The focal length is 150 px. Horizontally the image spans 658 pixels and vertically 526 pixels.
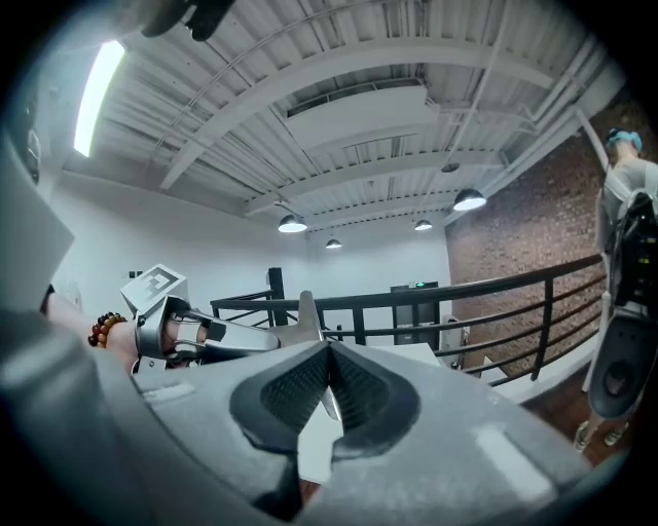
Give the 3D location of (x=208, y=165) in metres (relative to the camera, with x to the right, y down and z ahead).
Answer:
(-1.933, -1.595, 1.859)

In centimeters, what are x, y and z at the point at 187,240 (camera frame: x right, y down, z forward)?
(-241.1, -41.6, 209.4)

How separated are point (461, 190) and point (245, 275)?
638.8 centimetres

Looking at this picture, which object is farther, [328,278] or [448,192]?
[328,278]

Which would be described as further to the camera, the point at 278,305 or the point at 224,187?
the point at 224,187

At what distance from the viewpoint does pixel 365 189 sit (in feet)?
11.705

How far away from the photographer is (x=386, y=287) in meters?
6.009

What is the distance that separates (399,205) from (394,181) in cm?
112.6

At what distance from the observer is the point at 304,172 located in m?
2.626

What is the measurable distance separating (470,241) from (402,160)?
3.466 metres

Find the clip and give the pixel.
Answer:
(305, 314)

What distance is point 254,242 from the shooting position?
3.616 m

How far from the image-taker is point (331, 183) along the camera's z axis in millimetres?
2666

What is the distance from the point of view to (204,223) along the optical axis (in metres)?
2.378

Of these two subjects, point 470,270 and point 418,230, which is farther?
point 418,230

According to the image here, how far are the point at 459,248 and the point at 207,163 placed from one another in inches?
276.98

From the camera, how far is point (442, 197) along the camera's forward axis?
12.407 ft

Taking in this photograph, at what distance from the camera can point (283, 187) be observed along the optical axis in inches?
117.17
